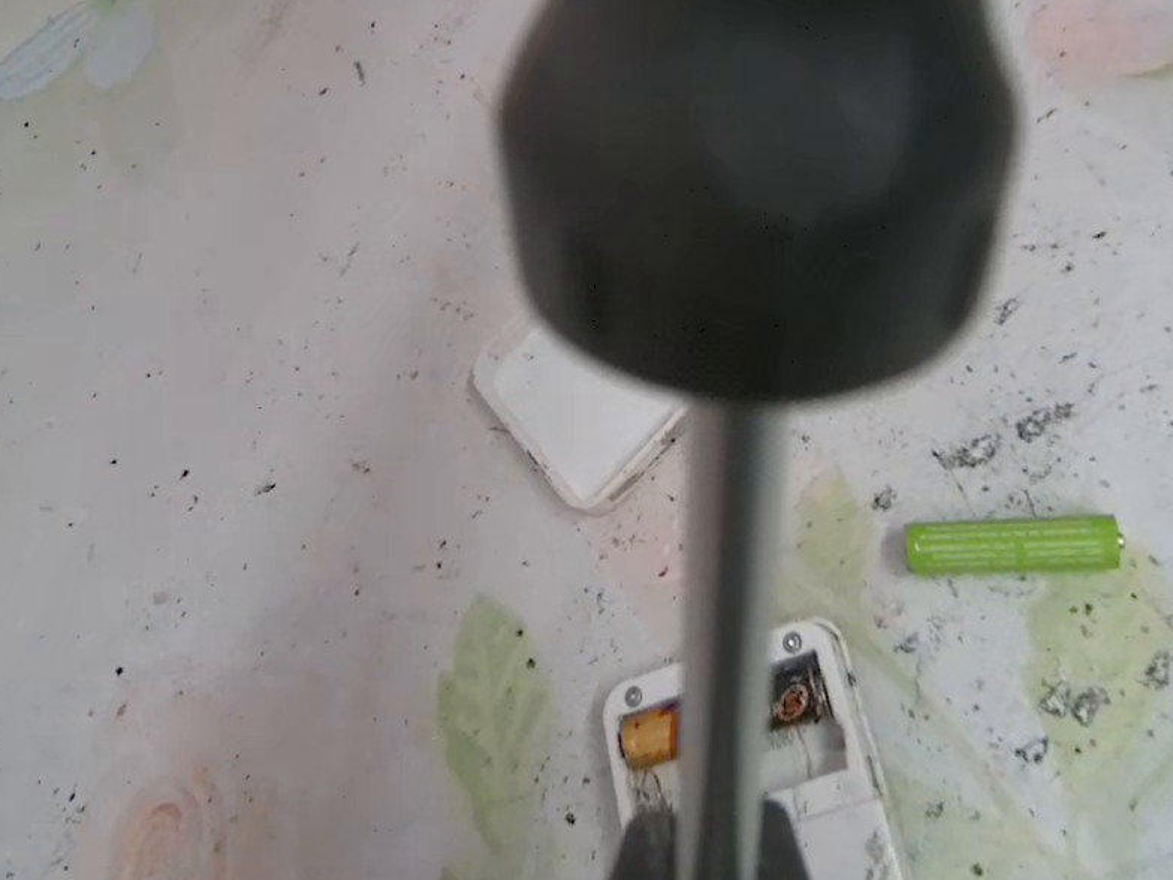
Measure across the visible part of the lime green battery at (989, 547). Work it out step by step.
Physical size ~ 4.3 cm
Opposite edges: (905, 551), (1120, 542)
Size in the image = sqrt((1120 - 905)**2 + (551 - 542)**2) = 215 px
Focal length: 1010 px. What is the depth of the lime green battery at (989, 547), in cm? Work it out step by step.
Distance = focal length * physical size / size in the image = 1010 * 4.3 / 215 = 20.2 cm
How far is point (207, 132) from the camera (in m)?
0.350
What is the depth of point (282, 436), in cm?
28.7
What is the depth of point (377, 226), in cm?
30.8
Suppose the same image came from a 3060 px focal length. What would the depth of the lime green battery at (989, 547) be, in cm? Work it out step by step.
Distance = focal length * physical size / size in the image = 3060 * 4.3 / 215 = 61.2 cm
